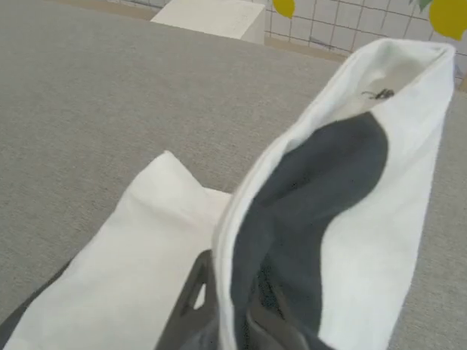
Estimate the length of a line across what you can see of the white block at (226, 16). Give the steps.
True size ~ 24.3 cm
Edges: (166, 4), (265, 25)
Size in pixels = sqrt((265 - 166)**2 + (25 - 4)**2) = 101 px
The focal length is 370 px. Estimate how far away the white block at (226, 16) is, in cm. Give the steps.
Depth = focal length * true size / size in pixels = 370 * 24.3 / 101 = 89.0 cm
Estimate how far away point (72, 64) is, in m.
0.385
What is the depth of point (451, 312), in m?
0.224
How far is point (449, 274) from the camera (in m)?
0.237
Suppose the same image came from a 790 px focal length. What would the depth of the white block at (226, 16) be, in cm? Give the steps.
Depth = focal length * true size / size in pixels = 790 * 24.3 / 101 = 190.1 cm
